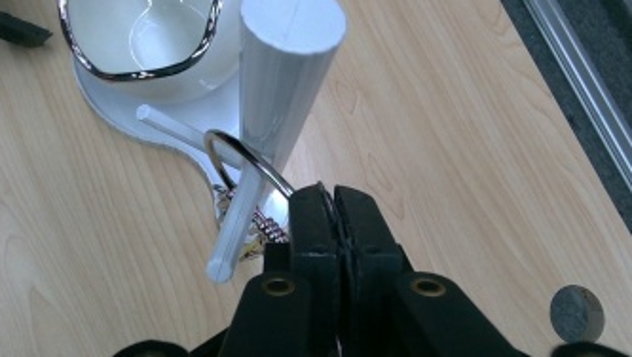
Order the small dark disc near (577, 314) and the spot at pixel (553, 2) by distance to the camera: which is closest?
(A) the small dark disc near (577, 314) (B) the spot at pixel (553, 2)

(A) the small dark disc near (577, 314)

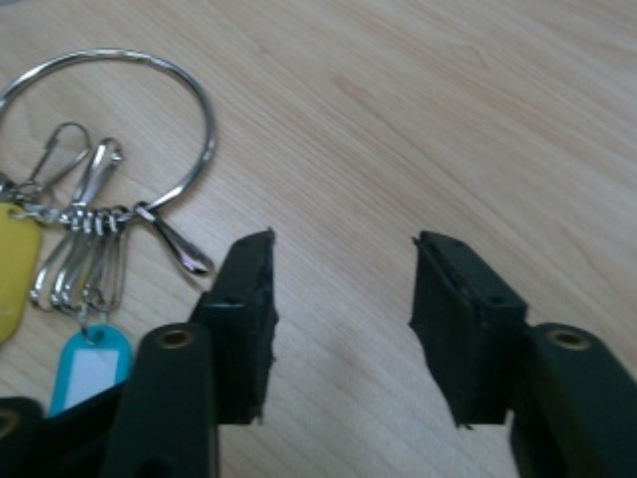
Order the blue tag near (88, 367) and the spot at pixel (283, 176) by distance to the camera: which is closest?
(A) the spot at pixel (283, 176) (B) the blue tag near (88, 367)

(B) the blue tag near (88, 367)

